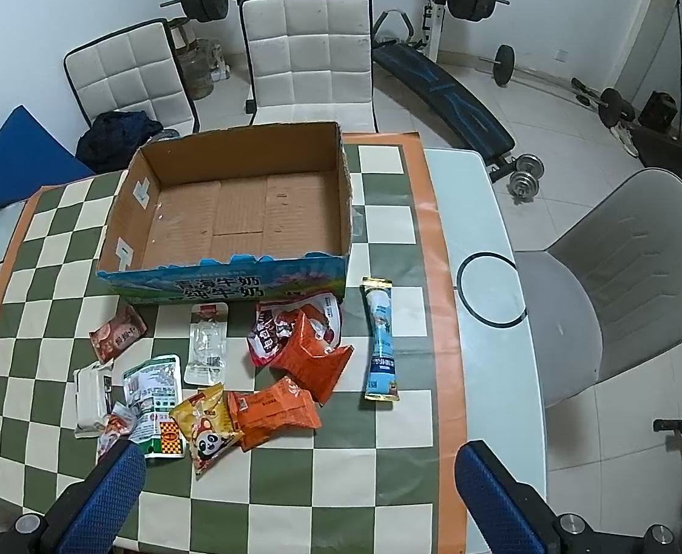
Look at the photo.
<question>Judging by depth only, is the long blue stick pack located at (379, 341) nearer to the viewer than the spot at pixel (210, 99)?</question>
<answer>yes</answer>
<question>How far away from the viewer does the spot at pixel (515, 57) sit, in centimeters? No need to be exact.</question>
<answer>195 cm</answer>
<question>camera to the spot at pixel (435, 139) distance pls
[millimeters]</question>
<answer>1689 mm</answer>
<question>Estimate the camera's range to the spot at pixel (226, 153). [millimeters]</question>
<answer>562 mm</answer>
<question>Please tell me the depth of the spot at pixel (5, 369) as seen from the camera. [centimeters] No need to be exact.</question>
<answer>44 cm</answer>
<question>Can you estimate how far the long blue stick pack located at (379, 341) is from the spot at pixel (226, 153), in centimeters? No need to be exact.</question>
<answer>38 cm</answer>
